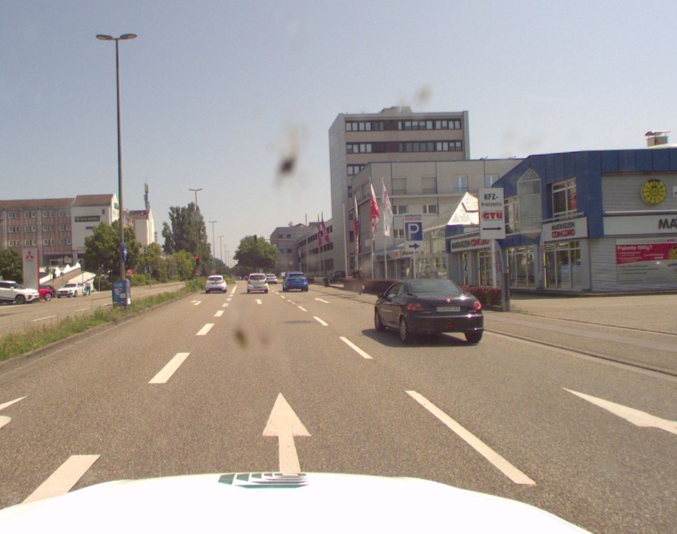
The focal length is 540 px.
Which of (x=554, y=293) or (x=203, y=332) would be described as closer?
(x=203, y=332)

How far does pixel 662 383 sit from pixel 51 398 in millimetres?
7875

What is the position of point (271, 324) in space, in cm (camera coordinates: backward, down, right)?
(-1598, 172, -213)

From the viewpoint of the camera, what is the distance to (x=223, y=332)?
1385 centimetres

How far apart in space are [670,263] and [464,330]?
2074 centimetres

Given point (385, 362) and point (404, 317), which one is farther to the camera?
point (404, 317)

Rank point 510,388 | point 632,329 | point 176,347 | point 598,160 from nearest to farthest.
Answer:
point 510,388 < point 176,347 < point 632,329 < point 598,160

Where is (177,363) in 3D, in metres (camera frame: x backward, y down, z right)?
(-8.97, 1.65, -2.84)

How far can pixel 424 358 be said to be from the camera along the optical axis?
9.77 meters

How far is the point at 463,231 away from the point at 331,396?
118 ft

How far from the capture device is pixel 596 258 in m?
26.8

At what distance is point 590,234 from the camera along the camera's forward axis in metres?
26.6

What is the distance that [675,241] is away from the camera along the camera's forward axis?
27482 millimetres

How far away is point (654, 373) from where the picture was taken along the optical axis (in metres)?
8.51

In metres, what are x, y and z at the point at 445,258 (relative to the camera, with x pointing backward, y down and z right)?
(-43.57, -0.62, 7.79)

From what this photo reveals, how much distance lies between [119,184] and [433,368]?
46.7 ft

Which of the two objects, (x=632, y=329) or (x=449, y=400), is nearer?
(x=449, y=400)

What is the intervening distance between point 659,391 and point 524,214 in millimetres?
24657

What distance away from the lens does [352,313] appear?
66.2ft

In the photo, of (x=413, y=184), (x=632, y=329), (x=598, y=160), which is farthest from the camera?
(x=413, y=184)

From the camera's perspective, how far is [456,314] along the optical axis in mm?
10919

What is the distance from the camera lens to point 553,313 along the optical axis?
17.1 meters

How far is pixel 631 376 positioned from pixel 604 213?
66.6ft
